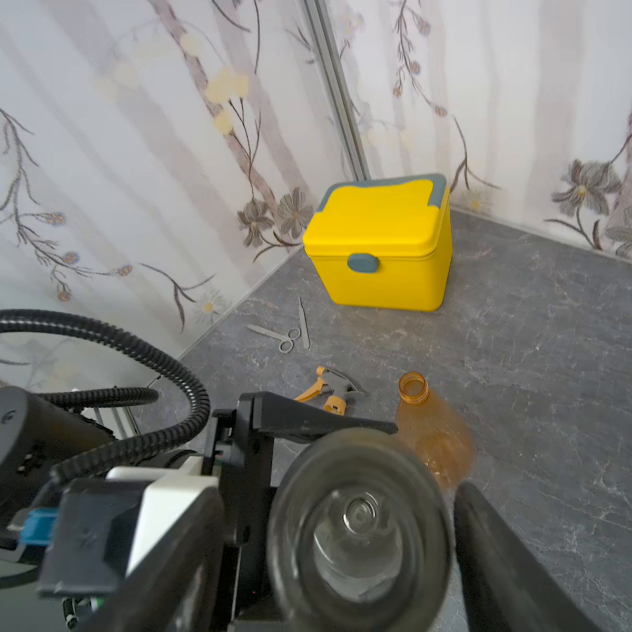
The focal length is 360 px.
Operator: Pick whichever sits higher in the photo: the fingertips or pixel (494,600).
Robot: the fingertips
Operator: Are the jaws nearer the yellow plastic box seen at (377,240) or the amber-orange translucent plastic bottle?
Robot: the amber-orange translucent plastic bottle
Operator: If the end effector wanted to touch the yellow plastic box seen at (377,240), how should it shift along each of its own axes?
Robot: right 6.4 cm / down 6.2 cm / forward 44.0 cm
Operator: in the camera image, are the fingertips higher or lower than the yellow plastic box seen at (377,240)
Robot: lower
